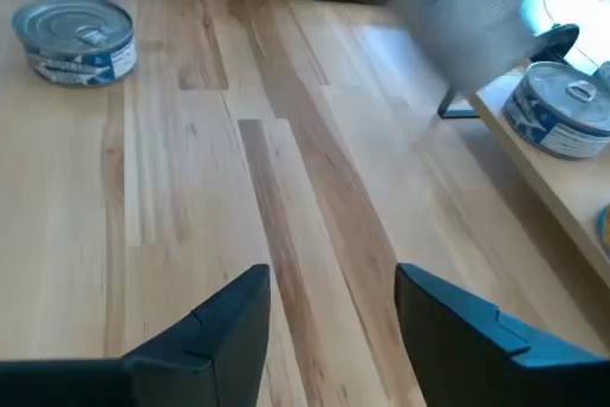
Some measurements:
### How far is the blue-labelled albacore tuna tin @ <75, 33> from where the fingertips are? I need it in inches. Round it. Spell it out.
Twelve inches.

